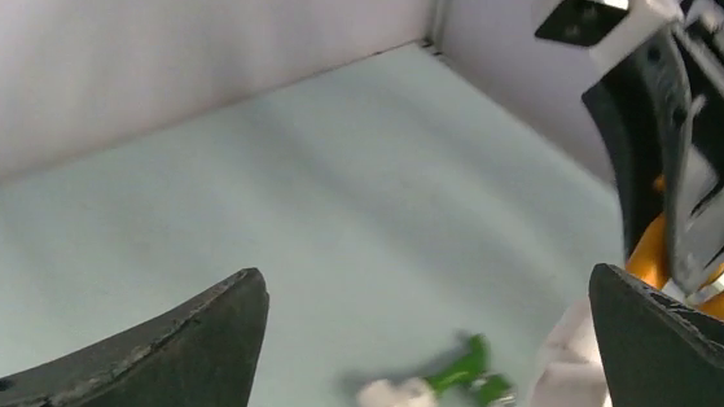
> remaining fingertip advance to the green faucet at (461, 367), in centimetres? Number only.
15.9
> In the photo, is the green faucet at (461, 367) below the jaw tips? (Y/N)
Y
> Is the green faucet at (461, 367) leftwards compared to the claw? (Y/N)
N
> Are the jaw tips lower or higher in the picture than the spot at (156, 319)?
higher
